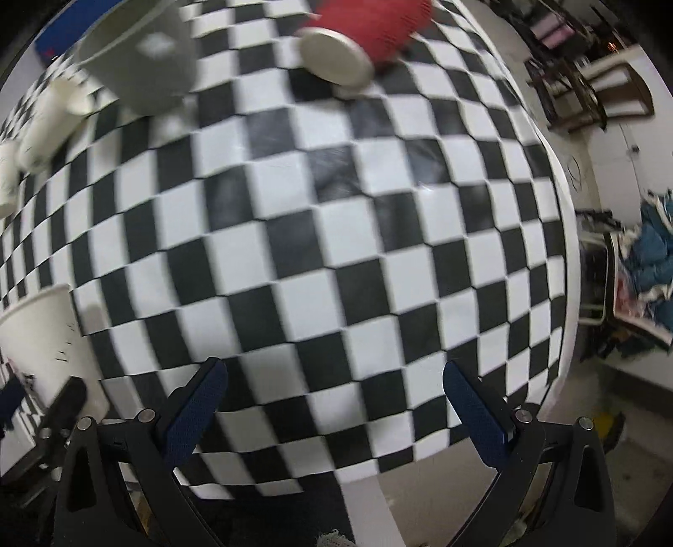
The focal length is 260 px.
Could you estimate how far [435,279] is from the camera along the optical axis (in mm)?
195

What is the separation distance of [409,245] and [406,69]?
17.4 centimetres

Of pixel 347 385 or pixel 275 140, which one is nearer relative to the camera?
pixel 275 140

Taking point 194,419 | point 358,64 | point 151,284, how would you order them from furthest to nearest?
point 151,284 > point 358,64 > point 194,419

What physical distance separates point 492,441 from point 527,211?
0.24 metres

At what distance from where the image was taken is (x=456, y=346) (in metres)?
0.20

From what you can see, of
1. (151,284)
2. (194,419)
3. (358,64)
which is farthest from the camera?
(151,284)

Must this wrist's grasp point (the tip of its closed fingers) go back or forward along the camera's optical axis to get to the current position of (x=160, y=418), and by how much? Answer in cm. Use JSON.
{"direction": "back", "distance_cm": 6.8}

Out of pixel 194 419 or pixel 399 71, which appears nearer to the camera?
pixel 194 419

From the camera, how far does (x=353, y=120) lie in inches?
6.82

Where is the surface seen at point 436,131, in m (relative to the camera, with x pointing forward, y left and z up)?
(0.183, -0.088, 0.134)

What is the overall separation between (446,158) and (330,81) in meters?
0.12

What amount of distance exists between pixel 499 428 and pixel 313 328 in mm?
142

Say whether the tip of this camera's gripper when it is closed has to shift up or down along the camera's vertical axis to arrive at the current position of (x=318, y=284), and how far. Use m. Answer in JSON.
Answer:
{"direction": "up", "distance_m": 0.037}

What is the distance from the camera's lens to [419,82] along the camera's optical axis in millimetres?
176

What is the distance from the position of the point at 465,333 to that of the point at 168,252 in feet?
0.82

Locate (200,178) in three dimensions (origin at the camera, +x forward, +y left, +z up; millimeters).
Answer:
(162, 100, 80)

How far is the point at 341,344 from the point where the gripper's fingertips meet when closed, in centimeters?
6.0

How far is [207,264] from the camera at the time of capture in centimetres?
16.9

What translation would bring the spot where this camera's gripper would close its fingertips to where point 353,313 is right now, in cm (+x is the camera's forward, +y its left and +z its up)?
(5.8, -1.3, 1.6)

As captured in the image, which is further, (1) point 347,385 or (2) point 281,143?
(1) point 347,385

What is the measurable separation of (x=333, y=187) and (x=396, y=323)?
11.2 cm

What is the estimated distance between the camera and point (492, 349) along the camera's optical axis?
0.695 feet

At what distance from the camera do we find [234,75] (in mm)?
154

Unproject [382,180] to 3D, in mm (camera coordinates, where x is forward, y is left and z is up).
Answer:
(181, -36, 79)

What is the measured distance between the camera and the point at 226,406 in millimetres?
180

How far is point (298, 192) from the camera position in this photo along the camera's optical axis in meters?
0.17
